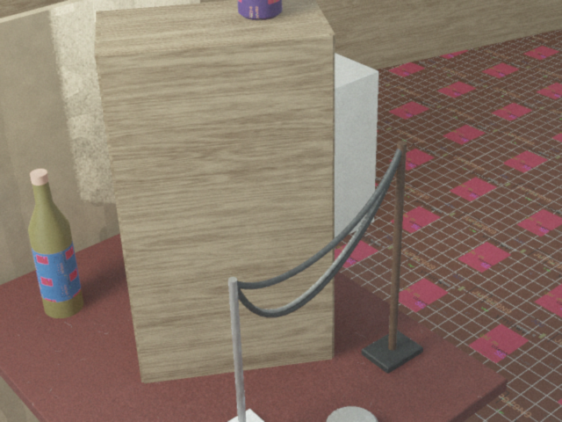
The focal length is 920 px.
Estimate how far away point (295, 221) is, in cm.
149.4
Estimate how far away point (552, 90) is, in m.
4.089
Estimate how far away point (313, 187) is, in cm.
146.6
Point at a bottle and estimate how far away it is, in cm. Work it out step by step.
Position in the image: (54, 252)
Edge pixels: (32, 247), (72, 239)
Size in the image = √((72 - 32)² + (247 - 239)²) = 41 px
Real size ≈ 7.4 cm
Distance = focal length · real size / size in the image = 920 · 7.4 / 41 = 166.0 cm
